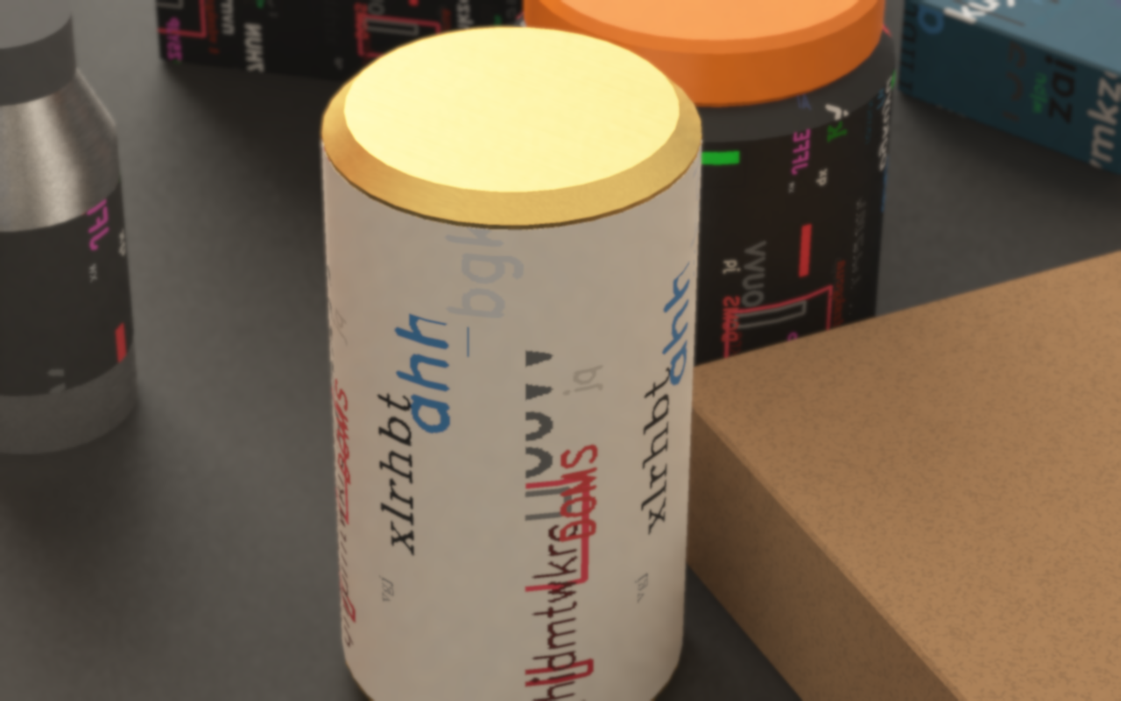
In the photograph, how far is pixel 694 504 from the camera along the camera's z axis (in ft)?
1.99

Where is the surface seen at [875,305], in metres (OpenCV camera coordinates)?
(0.069, -0.010, 0.661)

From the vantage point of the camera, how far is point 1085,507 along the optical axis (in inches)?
22.36

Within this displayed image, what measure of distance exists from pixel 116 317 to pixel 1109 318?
0.682 feet

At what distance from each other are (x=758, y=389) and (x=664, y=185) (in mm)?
97

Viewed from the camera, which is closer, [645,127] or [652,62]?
[645,127]

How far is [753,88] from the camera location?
1.966 feet

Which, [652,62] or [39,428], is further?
[39,428]

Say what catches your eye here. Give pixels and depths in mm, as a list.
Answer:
- can (511, 366): 517 mm

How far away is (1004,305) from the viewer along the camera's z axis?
0.63m

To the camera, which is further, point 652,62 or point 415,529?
point 652,62

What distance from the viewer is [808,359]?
1.996 feet

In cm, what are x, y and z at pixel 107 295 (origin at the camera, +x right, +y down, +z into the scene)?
(-9.5, -1.2, 63.8)

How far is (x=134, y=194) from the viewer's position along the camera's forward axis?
2.419 feet

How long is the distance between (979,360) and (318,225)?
0.613 ft

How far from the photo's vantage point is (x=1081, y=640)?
53.5 centimetres

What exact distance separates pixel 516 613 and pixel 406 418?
0.04 meters

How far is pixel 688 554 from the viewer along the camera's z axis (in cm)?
61.5
